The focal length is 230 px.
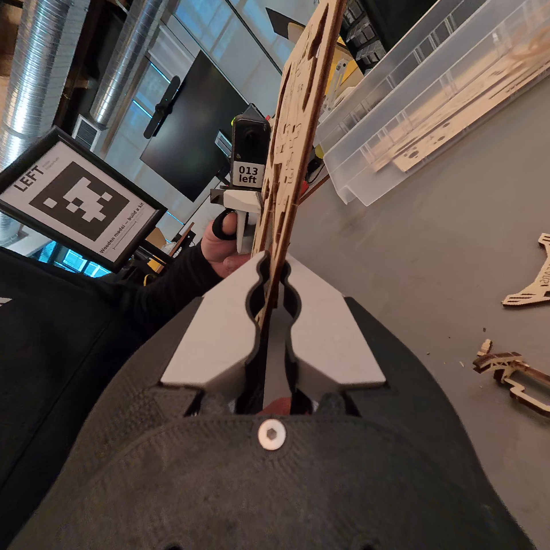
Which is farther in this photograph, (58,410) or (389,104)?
(389,104)

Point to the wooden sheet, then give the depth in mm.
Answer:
(300,125), 106 mm

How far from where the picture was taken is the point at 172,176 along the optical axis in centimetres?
365.0

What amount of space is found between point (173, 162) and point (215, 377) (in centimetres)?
416.7

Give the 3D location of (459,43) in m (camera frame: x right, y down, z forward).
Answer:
(0.174, -0.218, 0.218)

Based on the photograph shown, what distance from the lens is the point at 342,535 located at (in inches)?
1.48

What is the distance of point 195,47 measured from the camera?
375.5cm

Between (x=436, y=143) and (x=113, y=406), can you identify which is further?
(x=436, y=143)

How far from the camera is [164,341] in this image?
2.96 inches

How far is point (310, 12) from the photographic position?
11.513 feet

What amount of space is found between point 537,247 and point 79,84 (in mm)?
5323

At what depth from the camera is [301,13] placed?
11.621 ft

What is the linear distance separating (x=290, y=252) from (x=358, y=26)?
20.46 inches

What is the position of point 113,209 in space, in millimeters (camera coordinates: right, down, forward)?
(-458, -185, 652)

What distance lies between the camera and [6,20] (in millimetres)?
2441

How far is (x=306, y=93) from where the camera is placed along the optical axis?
10.3cm

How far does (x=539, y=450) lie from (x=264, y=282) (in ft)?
0.50

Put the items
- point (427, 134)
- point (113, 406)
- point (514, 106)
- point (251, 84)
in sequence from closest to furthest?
point (113, 406) → point (514, 106) → point (427, 134) → point (251, 84)
